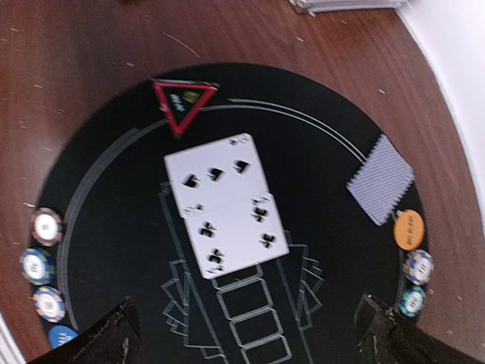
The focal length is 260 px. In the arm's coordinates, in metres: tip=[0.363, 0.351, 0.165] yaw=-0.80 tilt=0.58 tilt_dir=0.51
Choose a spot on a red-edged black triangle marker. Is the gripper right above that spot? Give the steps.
Red-edged black triangle marker: pixel (183, 98)
Spot straight below the gripper: (225, 259)
Error right in the picture ≈ -0.043 m
Error up in the picture ≈ 0.157 m
Picture right, in the arm's axes = (cos(yaw), sin(yaw)) = (cos(-0.80), sin(-0.80)) = (0.697, -0.717)
Picture up, in the arm's axes = (-sin(yaw), cos(yaw)) = (0.717, 0.697)
Move = error right × picture right + error up × picture up = -0.043 × (0.697, -0.717) + 0.157 × (0.717, 0.697) = (0.083, 0.140) m
Goal = tip + move = (0.363, 0.351) + (0.083, 0.140) = (0.446, 0.491) m
Length of the move = √(0.083² + 0.140²) = 0.163 m
Lined up (within 0.02 m)? 0.163 ≥ 0.02, so no
